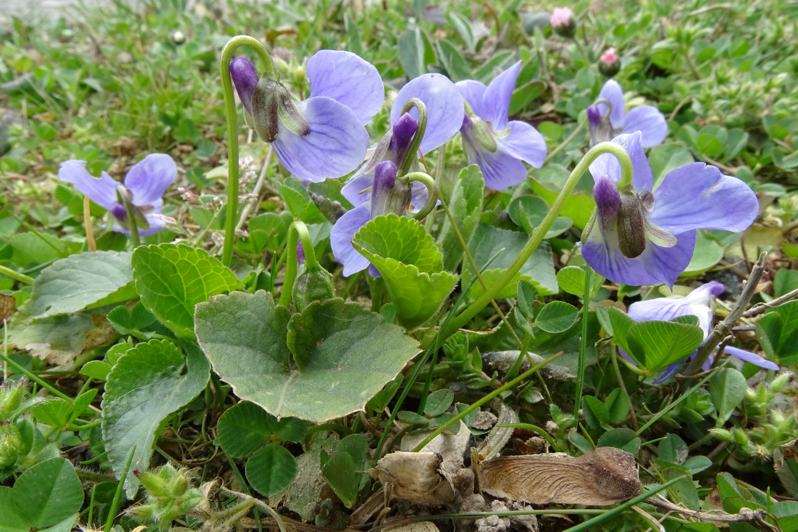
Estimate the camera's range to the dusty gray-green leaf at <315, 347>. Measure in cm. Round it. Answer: Its depth is about 8 cm.
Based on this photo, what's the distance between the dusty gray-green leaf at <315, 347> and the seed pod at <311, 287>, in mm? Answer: It comes to 8 mm.
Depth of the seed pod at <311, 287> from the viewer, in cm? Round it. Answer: The seed pod at <311, 287> sits about 8 cm away.
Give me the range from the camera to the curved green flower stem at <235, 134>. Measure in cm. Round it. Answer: About 8 cm from the camera.
